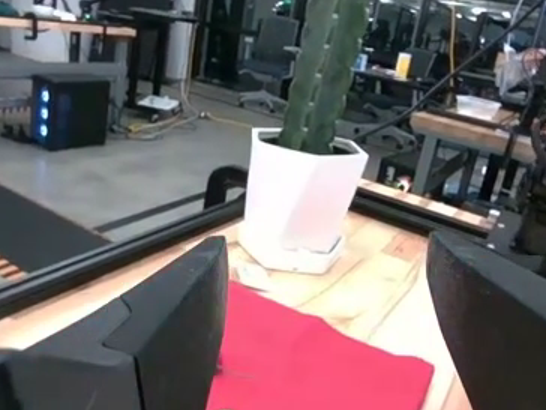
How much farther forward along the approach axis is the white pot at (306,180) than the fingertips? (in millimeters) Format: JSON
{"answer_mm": 389}
